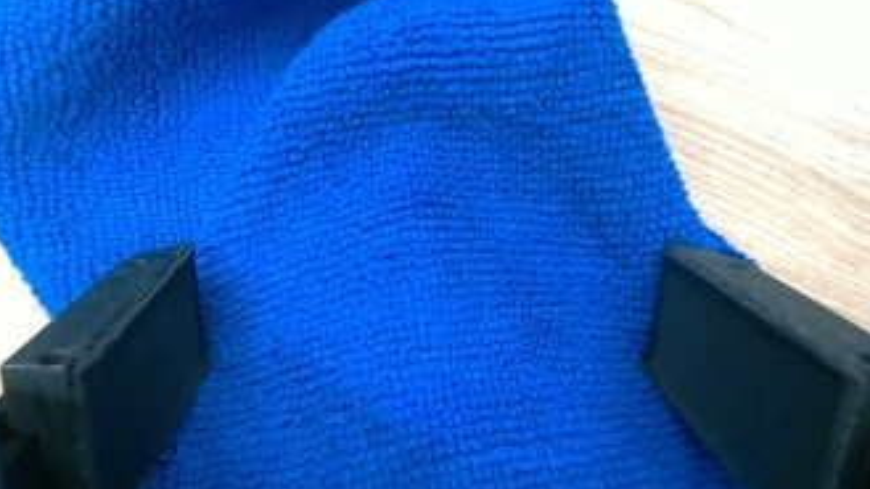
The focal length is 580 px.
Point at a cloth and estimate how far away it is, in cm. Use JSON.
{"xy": [413, 186], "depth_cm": 8.9}
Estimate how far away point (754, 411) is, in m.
0.068
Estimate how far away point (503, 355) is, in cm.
8.8
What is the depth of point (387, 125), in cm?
8.9
